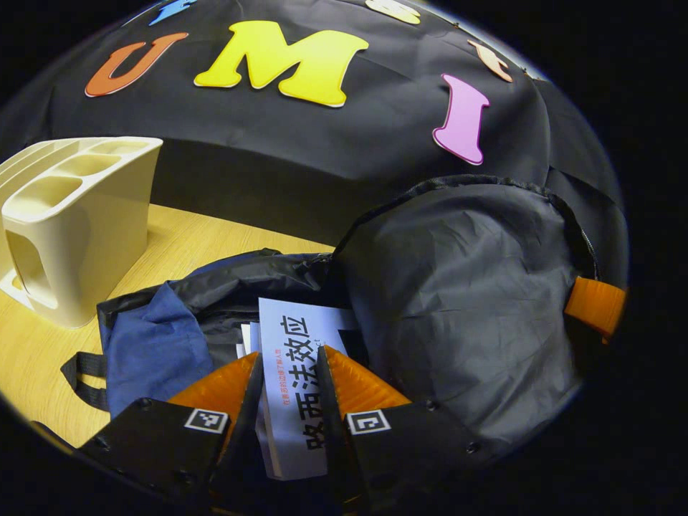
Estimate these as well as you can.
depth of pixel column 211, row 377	8.4 centimeters.
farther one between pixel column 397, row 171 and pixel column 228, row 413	Pixel column 397, row 171.
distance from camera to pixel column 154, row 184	34.9 centimeters.
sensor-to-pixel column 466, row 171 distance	49.0 centimeters.
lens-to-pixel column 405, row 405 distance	7.1 centimeters.
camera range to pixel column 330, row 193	47.4 centimeters.
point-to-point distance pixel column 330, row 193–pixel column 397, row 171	16.7 centimeters.
